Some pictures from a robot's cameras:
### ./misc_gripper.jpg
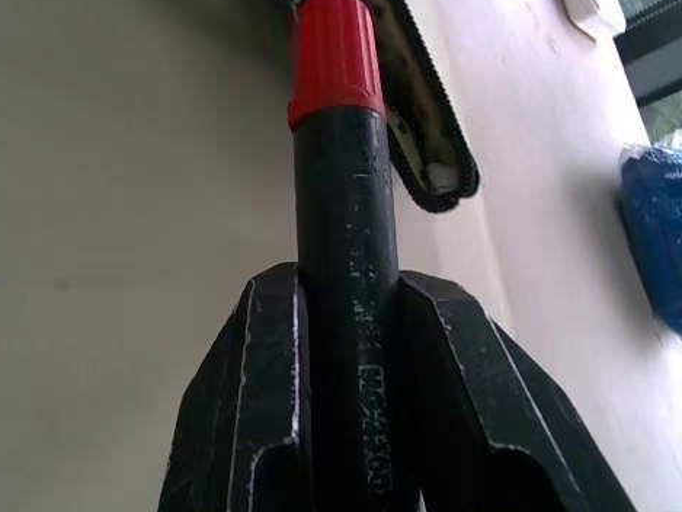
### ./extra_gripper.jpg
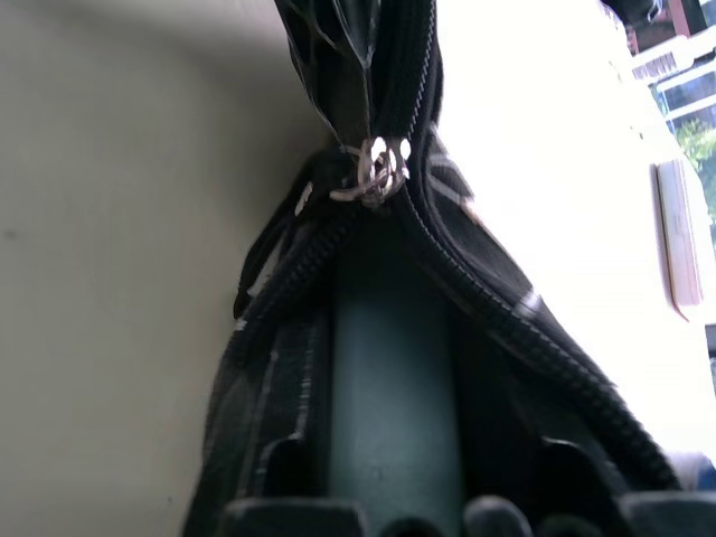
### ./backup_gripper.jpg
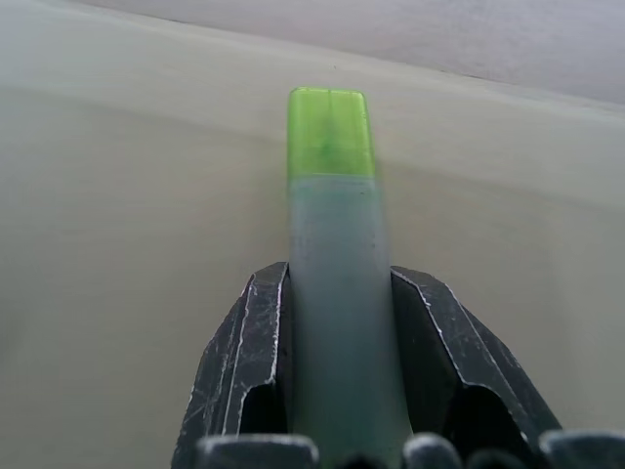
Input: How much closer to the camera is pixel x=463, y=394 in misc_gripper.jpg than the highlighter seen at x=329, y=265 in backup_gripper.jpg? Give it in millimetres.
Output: 24 mm
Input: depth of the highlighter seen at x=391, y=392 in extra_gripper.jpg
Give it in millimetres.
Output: 65 mm
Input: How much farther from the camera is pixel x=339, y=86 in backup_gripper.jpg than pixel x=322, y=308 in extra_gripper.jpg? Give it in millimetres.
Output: 67 mm
